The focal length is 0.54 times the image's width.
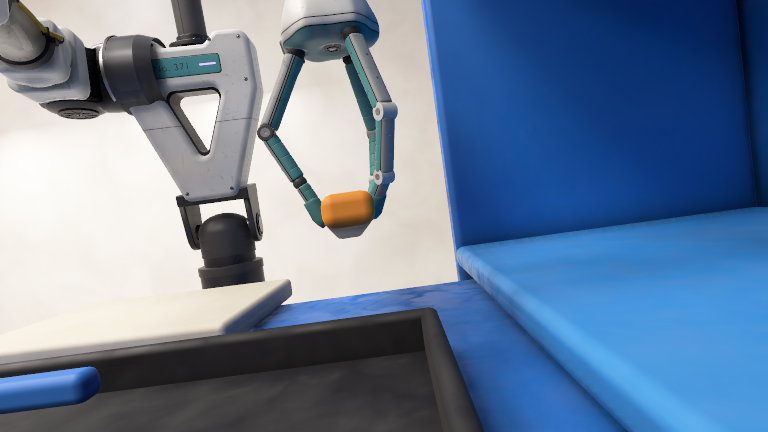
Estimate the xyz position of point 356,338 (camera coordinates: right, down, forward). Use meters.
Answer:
(-0.018, 0.081, 0.279)

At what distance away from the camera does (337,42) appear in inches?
14.01

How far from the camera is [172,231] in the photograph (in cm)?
265.8

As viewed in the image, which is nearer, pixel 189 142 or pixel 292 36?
pixel 292 36

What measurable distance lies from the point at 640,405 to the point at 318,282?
2.57m

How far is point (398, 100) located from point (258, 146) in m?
0.92

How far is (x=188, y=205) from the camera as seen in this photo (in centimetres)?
77.5

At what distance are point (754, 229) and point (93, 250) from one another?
3.16 m

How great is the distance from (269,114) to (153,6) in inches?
112.77

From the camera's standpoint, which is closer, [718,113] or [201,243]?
[718,113]

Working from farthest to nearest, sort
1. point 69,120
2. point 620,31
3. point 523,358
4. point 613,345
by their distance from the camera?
point 69,120 → point 620,31 → point 523,358 → point 613,345

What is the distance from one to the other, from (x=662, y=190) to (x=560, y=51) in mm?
237

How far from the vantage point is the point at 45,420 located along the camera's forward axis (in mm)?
252

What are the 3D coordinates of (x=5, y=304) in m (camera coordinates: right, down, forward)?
(-2.423, 0.567, 2.698)

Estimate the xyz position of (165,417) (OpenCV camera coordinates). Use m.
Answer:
(-0.121, 0.112, 0.234)

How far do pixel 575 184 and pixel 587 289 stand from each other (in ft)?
1.08

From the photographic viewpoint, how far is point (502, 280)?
1.186 ft

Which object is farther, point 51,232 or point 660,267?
point 51,232

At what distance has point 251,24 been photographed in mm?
2592

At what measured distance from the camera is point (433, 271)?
8.662 feet

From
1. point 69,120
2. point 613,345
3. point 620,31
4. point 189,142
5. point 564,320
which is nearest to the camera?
point 613,345

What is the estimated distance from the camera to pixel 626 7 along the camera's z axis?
1.868ft

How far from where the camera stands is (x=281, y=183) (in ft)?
8.64
